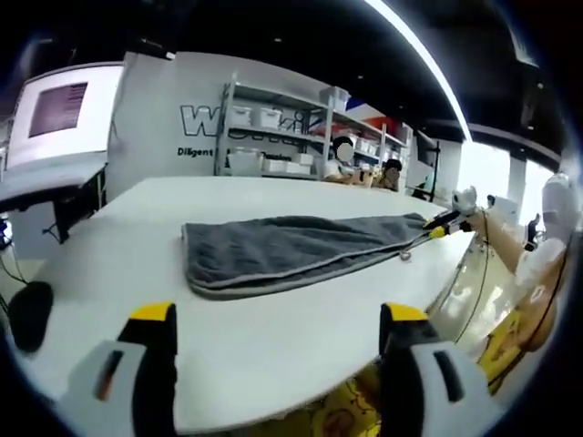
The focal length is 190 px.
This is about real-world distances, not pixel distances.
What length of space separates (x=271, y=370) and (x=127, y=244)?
288 millimetres

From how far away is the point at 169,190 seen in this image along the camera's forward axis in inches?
25.48

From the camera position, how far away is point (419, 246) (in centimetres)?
37.6

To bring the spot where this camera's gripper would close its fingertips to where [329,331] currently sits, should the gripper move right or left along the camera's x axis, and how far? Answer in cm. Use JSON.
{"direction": "right", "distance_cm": 4.3}

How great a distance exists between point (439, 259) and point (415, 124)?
5.958m

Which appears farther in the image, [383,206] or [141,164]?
[141,164]

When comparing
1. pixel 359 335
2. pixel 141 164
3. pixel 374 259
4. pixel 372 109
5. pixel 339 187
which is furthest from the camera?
pixel 372 109

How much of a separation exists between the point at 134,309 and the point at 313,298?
0.194m

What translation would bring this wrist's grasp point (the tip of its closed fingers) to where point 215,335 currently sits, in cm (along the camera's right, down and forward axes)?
(-5.7, 4.9, 0.8)

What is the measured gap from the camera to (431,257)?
0.319 metres

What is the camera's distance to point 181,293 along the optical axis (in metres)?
0.172

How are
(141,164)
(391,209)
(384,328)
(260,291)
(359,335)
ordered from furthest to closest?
(141,164)
(391,209)
(260,291)
(359,335)
(384,328)

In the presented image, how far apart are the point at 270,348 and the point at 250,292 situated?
0.233 ft

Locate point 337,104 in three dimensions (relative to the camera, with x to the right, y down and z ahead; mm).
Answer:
(837, -1841, 2616)

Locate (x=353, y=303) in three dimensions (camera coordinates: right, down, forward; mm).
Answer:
(77, 97, 192)

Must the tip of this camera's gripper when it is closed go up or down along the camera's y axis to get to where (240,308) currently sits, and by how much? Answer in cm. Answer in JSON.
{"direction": "down", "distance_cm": 3.8}

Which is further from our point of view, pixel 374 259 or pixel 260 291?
pixel 374 259

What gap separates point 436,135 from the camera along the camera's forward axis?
4.384 metres

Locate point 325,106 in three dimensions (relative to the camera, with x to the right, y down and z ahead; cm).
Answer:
(60.2, -167.5, 248.9)

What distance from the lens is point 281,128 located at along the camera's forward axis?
2.928m

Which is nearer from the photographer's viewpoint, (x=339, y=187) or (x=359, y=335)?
(x=359, y=335)

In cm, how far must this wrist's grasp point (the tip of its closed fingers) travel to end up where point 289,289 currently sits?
9.3

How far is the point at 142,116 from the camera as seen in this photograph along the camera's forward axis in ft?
5.721

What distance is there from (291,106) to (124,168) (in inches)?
107.21

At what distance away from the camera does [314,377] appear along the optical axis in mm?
104

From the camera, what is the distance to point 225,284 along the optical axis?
0.605ft

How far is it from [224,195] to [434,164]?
7.743 feet
